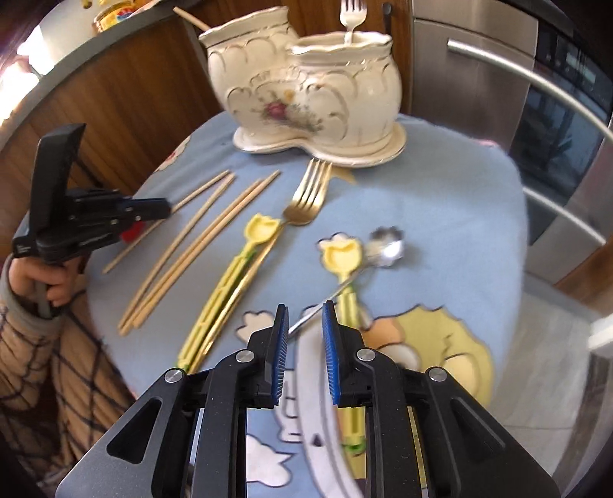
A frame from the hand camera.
Seen from the camera, the surface at (147, 204) lies at a depth of 195 mm.
When the surface at (251, 256) and the surface at (194, 113) are compared by distance to the camera, the closer is the surface at (251, 256).
Relative to the camera, the surface at (448, 180) sits at a depth of 180 mm.
